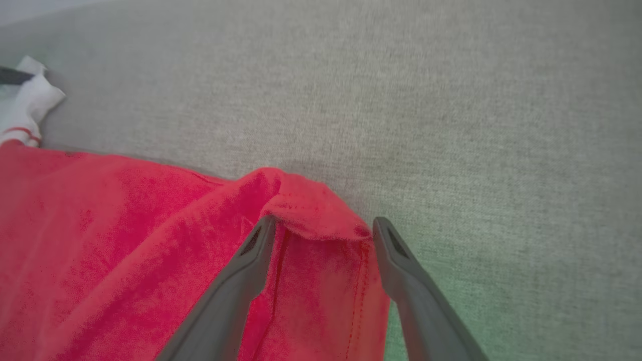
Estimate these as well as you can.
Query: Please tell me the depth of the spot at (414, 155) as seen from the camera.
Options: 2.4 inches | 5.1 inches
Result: 5.1 inches
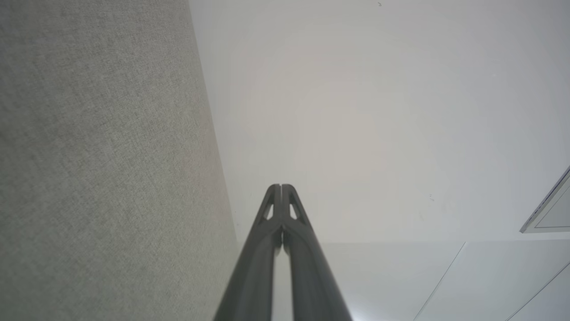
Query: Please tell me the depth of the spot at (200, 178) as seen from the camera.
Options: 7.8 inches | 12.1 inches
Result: 12.1 inches
